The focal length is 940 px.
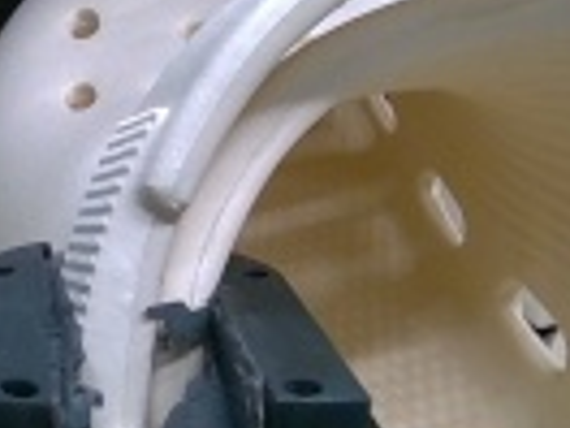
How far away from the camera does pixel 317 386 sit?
0.269 feet

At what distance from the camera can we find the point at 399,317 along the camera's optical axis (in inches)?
8.18

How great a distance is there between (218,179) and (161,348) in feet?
0.06

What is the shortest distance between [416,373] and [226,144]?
11.8cm

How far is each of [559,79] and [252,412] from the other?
3.93 inches

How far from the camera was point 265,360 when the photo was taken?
0.276ft

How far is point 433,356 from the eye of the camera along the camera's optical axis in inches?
8.05

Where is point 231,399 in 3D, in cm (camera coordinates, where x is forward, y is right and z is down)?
(8.7, -0.5, 1.7)

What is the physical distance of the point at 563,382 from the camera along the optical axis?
0.19m

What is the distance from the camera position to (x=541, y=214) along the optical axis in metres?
0.19

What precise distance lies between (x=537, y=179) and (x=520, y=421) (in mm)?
47

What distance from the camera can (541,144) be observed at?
0.18 m

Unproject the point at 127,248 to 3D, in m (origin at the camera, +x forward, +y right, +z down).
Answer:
(0.090, -0.015, 0.003)

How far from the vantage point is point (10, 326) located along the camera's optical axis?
0.284 feet

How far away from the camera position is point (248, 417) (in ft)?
0.27

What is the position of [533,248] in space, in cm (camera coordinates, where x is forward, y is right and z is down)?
(19.2, 4.4, 0.7)
